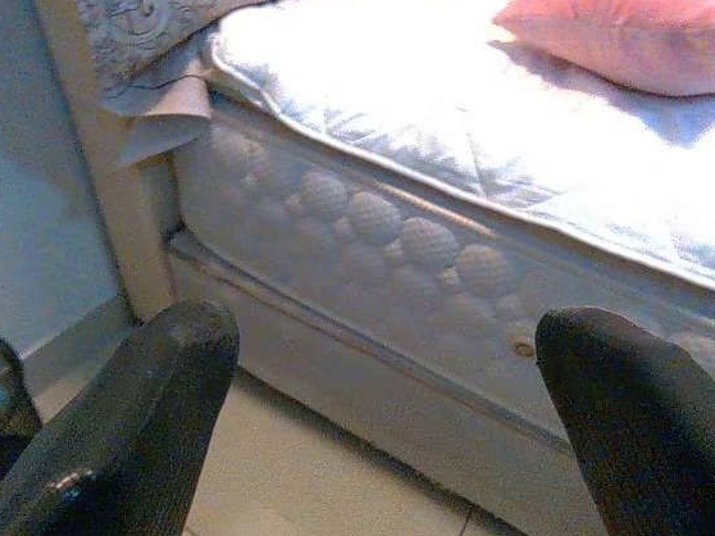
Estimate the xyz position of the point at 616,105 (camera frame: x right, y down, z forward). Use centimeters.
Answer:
(27.9, -17.5, 57.2)

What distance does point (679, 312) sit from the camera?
48.6cm

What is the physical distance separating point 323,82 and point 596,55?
0.295m

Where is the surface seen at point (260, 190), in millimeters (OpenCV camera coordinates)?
(-127, -101, 684)

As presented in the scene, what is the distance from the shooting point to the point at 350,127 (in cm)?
58.8

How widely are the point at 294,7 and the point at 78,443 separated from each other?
765 mm

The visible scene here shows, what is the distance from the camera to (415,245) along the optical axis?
0.600m

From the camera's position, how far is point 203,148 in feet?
2.304

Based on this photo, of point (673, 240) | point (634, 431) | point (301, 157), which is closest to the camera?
point (634, 431)

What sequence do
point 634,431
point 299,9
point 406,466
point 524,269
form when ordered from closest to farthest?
point 634,431
point 524,269
point 299,9
point 406,466

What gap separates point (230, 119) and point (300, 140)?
0.357 feet

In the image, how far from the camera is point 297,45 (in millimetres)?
634

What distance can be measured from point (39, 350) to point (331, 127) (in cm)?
66.6

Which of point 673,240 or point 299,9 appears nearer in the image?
point 673,240

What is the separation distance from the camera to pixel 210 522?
0.781m

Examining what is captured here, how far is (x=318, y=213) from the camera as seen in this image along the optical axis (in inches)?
25.67

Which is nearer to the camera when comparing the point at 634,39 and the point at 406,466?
the point at 634,39

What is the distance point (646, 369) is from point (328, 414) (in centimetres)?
86.3

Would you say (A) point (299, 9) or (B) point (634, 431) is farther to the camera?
(A) point (299, 9)

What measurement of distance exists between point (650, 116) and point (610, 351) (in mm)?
578

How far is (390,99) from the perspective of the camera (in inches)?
23.06

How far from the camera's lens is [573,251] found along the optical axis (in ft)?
1.667

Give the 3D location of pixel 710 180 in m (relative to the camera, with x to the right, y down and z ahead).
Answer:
(0.332, -0.082, 0.499)
